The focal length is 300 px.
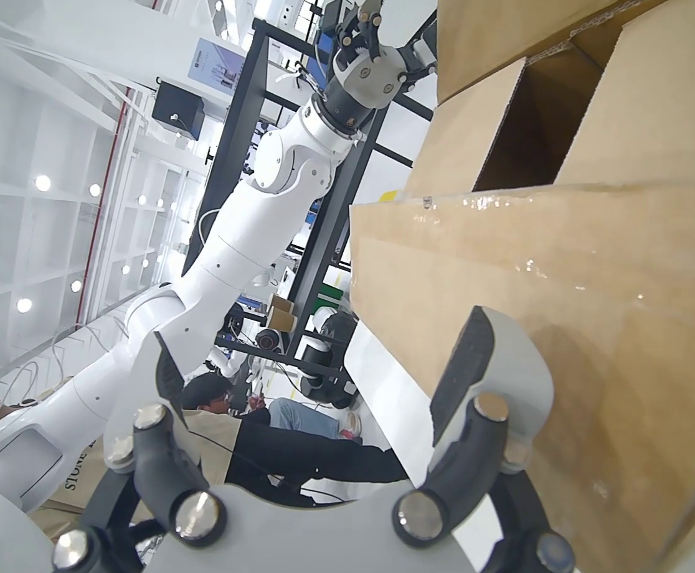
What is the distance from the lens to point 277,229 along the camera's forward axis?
0.42 metres

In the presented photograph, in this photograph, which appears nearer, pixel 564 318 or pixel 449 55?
pixel 564 318

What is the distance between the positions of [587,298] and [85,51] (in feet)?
14.11

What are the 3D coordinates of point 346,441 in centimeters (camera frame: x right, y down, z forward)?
(-0.8, 60.3, 112.2)

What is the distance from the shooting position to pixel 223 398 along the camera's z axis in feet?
4.78

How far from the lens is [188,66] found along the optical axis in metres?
2.91

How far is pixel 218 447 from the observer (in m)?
0.93

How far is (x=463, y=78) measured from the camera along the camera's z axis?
0.926ft

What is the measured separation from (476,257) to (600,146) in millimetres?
79

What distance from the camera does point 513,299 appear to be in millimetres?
121

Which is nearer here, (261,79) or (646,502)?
(646,502)

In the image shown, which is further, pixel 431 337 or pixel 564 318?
pixel 431 337

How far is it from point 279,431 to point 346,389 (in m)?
0.63

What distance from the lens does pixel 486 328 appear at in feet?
0.30

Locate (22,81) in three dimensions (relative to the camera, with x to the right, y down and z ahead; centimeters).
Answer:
(-363.1, -232.7, 288.5)

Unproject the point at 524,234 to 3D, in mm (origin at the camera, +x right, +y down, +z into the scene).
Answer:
(66, -18, 118)

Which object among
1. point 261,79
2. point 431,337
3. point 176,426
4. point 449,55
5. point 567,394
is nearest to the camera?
point 176,426

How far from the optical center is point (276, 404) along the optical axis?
4.513ft

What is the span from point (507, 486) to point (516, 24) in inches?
11.25

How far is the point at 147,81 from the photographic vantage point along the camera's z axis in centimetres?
290.7

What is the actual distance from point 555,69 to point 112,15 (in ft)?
13.60

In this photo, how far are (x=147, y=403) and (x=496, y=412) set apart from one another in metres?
0.09

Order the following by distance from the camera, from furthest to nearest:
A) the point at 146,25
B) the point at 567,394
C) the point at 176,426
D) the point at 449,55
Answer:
the point at 146,25, the point at 449,55, the point at 567,394, the point at 176,426
